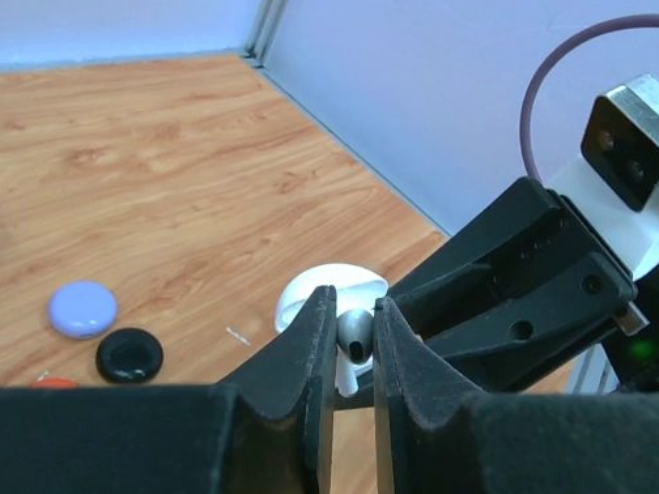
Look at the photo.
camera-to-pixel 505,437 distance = 3.2 cm
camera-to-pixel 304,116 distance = 80.7 cm
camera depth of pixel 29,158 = 51.5 cm
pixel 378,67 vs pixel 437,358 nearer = pixel 437,358
